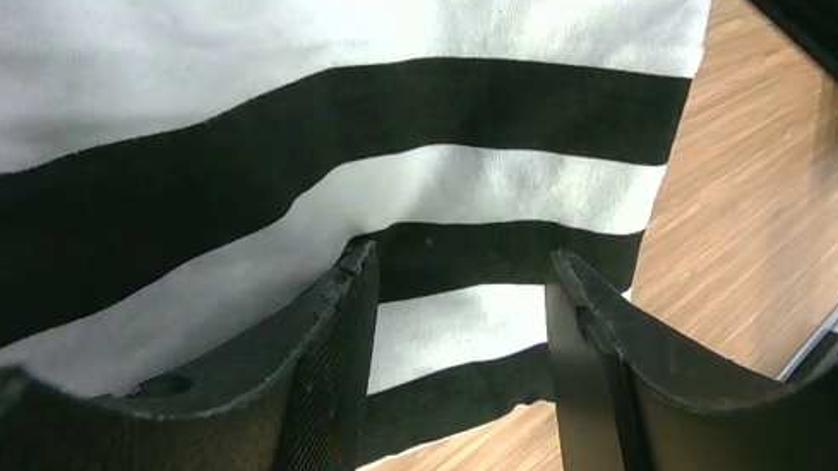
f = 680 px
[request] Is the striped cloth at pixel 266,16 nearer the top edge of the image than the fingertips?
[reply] Yes.
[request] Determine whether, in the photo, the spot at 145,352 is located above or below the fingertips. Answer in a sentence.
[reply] The spot at 145,352 appears below the fingertips in the photo.
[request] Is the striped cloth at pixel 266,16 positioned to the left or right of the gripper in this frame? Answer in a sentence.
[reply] For alignment with the striped cloth at pixel 266,16, the direction of travel is left.
